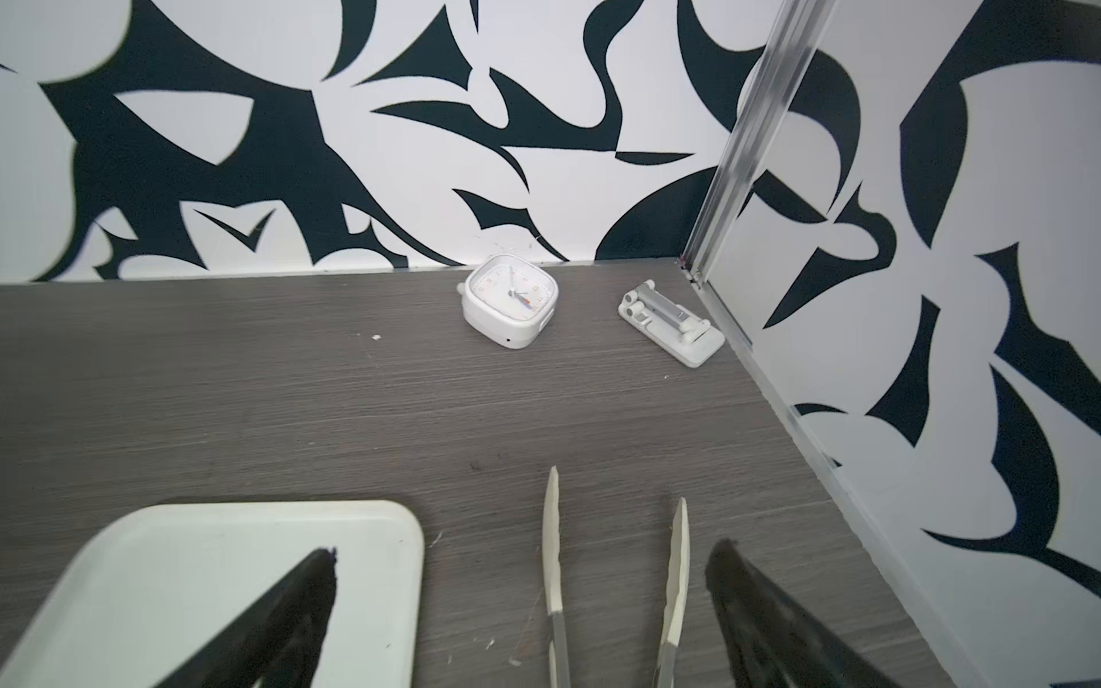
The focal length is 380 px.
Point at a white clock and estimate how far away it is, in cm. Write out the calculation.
Position in the image: (510, 292)
Opposite edges: (471, 274), (546, 324)
Size in the image = sqrt((546 - 471)**2 + (324 - 274)**2) = 90 px
Physical size ~ 9.5 cm
Depth = focal length * physical size / size in the image = 380 * 9.5 / 90 = 40.1 cm
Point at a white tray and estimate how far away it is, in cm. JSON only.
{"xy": [174, 569], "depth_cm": 25.6}
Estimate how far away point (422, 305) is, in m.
0.45
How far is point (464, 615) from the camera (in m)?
0.25
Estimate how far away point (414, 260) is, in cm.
51.4
